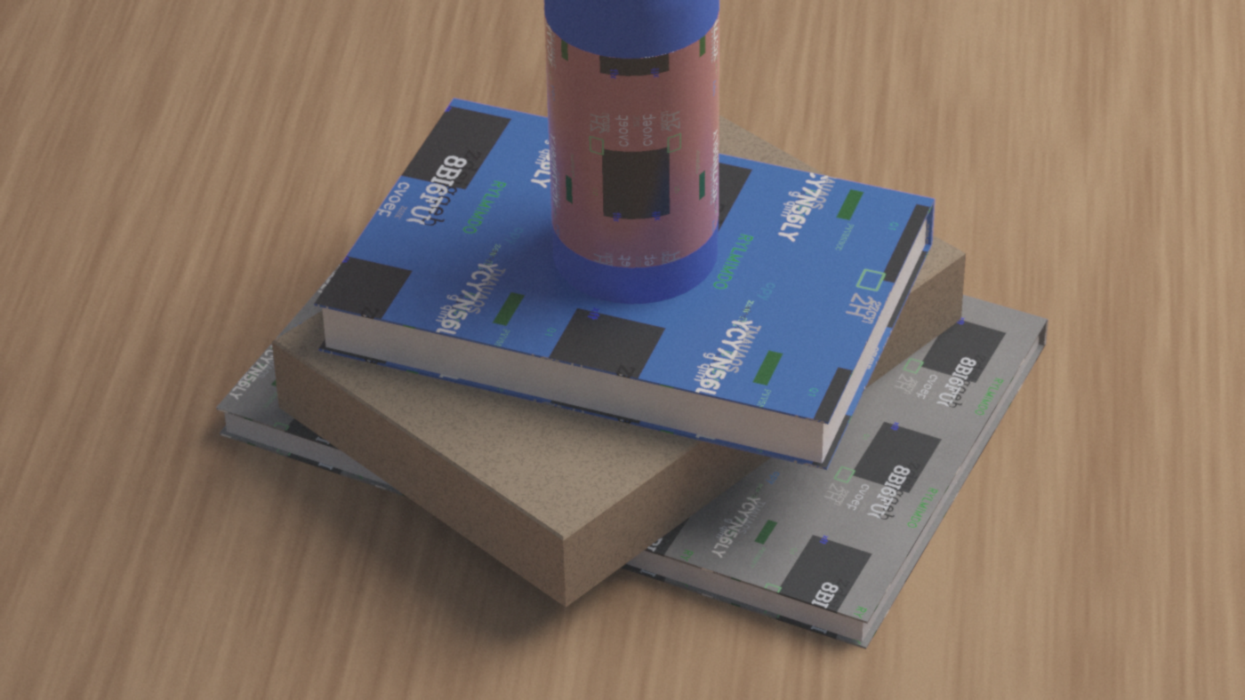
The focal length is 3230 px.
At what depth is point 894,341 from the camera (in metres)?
1.066

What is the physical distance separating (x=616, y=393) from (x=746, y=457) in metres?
0.052

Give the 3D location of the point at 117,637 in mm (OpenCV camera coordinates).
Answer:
(-157, 89, 1003)

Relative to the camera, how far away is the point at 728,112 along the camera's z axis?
120.5 centimetres

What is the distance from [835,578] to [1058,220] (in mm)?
212

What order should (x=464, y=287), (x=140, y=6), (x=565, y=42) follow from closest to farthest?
1. (x=565, y=42)
2. (x=464, y=287)
3. (x=140, y=6)

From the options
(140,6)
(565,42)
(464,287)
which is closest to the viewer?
(565,42)

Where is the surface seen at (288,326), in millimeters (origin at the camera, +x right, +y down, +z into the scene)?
(-113, -8, 1096)

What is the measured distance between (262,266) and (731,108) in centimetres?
19.0

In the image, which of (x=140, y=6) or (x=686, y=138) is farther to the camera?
(x=140, y=6)

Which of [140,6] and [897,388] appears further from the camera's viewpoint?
[140,6]

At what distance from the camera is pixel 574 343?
1010mm

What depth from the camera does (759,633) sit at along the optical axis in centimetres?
100.0

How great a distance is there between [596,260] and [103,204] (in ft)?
0.774

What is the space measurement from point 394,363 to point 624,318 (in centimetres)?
7.6

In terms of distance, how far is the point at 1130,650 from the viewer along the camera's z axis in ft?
3.257

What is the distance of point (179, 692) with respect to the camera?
98.5 centimetres

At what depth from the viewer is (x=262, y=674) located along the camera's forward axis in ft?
3.249

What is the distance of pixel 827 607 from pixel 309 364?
0.184 metres

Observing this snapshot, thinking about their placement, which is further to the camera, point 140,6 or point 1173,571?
point 140,6

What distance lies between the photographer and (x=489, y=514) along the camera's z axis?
3.274 feet

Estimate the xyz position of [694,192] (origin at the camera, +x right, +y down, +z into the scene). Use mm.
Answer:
(23, -49, 1005)

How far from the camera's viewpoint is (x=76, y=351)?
110.7 centimetres
